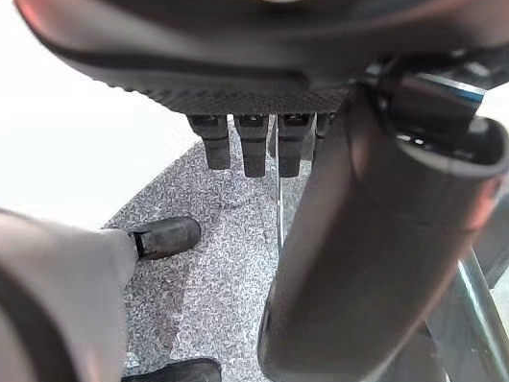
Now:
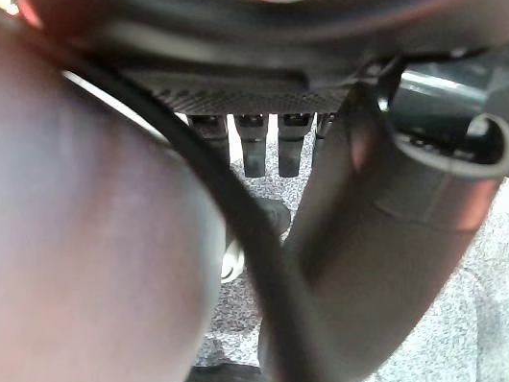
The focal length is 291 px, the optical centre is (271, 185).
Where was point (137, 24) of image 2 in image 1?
on the gripper
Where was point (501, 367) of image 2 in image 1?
hidden
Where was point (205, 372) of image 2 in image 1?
[156, 377]
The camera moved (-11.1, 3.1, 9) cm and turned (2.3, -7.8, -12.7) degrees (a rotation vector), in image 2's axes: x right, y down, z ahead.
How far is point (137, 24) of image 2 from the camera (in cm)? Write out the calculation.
In image 1: it moves with the camera, so can't triangulate
Depth by eye ≈ 5.3 cm
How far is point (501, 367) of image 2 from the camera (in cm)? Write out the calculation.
In image 1: hidden, so can't triangulate
Depth by eye ≈ 58.2 cm
